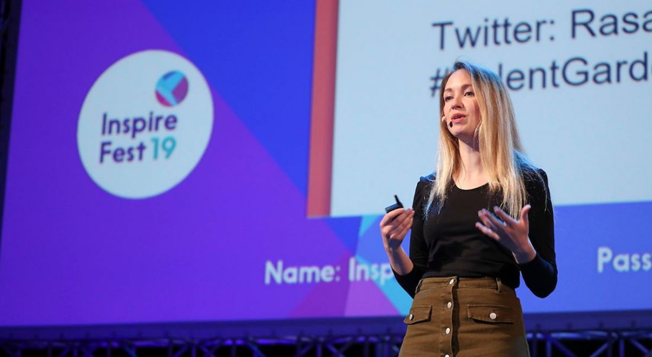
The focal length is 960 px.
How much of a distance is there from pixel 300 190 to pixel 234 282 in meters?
0.55

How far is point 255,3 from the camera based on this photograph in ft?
16.8

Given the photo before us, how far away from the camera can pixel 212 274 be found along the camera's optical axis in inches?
187

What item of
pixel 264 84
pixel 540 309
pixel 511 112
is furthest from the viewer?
pixel 264 84

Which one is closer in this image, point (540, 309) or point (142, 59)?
point (540, 309)

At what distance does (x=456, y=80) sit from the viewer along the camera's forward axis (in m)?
2.26

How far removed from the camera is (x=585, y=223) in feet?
13.5

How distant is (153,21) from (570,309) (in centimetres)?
275

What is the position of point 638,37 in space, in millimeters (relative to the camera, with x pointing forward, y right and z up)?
(4246, 1382, 626)

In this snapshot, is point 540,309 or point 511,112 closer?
point 511,112

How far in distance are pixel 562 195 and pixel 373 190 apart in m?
0.89

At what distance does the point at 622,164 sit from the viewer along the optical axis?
409cm

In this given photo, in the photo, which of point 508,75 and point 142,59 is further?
point 142,59

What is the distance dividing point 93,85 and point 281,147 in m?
1.27

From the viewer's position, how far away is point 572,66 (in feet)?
14.1

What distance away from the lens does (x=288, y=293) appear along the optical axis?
4.54 metres

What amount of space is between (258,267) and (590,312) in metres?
1.58

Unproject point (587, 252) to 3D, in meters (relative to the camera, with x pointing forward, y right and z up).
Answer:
(4.09, 1.12, -0.32)

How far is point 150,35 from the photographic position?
17.4 feet

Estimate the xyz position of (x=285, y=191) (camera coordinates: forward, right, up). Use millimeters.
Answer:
(4703, -199, -65)

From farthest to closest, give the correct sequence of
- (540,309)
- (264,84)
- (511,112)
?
(264,84) > (540,309) > (511,112)

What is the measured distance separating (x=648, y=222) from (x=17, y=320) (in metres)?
3.20

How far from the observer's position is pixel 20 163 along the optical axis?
5434 mm
